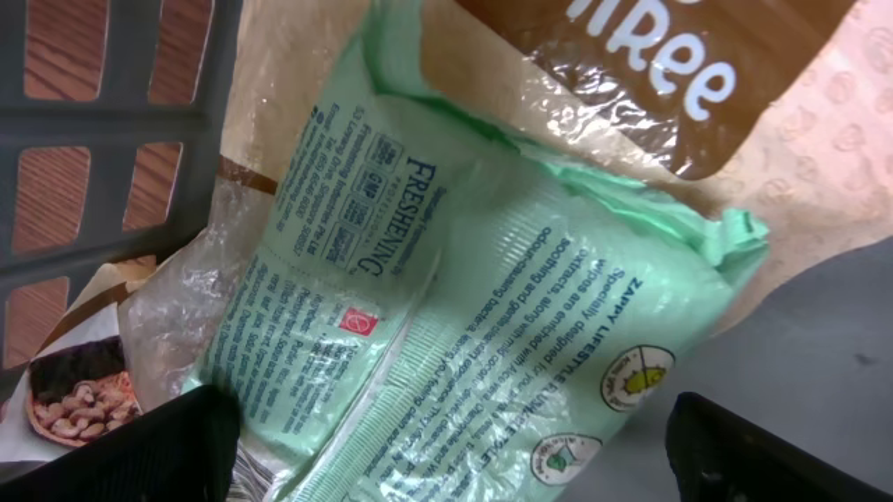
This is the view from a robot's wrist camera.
Prompt: Which way, and how far, should the hand shift sideways to be centered on the teal pack?
Response: Right: 0.3cm.

Prompt: wrist view, fingers at the teal pack, up or down?
A. up
B. down
Response: A

